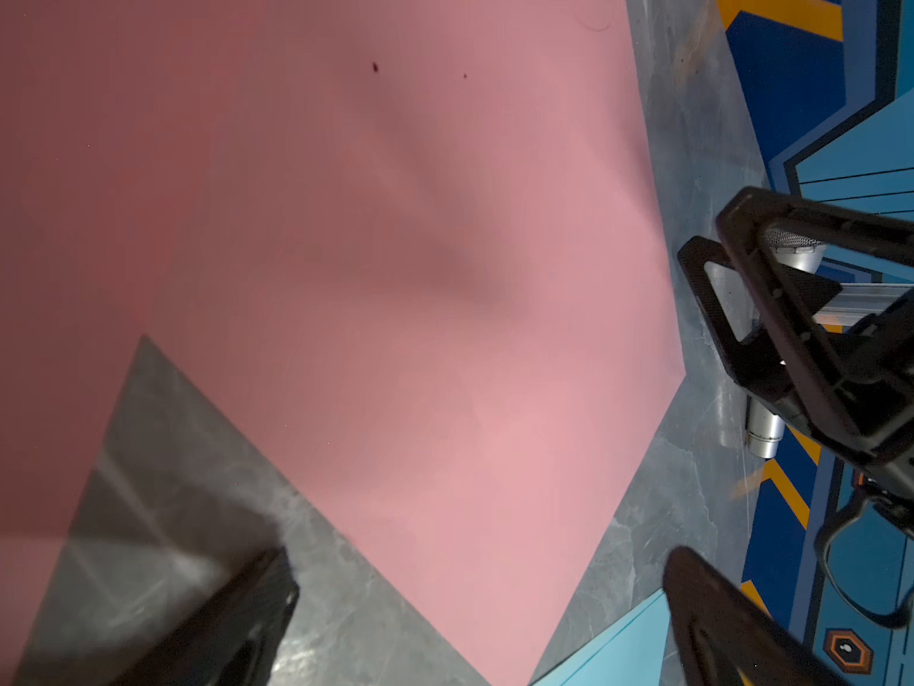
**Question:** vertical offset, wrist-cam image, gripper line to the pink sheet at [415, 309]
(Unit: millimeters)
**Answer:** 45 millimetres up

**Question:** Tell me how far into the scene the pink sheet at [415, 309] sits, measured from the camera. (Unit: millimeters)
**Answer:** 116 millimetres

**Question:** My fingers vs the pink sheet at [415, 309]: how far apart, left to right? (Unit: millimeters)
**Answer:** 19 millimetres left

